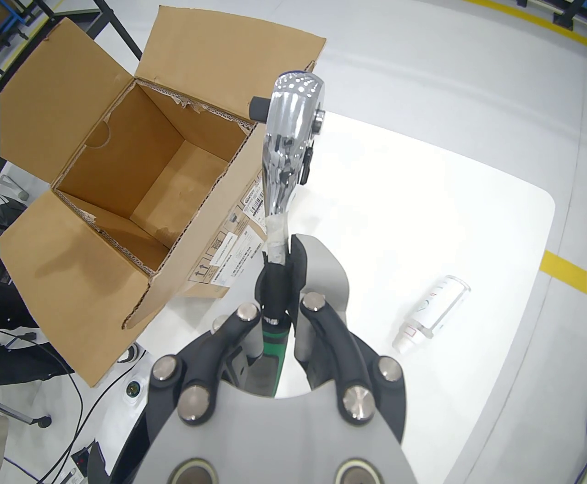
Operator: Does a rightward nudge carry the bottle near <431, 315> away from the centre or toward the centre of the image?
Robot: away from the centre
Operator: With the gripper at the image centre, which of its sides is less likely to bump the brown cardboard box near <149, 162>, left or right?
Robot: right
